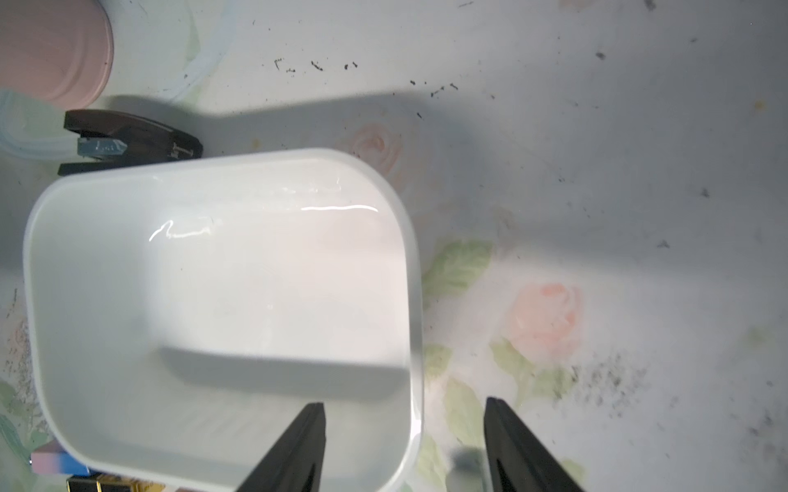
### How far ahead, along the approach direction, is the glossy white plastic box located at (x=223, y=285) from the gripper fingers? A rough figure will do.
Approximately 12 centimeters.

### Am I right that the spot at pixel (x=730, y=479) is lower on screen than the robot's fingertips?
Yes.

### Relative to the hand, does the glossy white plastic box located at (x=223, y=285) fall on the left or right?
Left.

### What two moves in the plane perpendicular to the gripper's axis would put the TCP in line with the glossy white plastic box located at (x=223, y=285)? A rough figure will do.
Left 14 centimeters; down 3 centimeters.

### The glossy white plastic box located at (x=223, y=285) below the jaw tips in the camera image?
No.

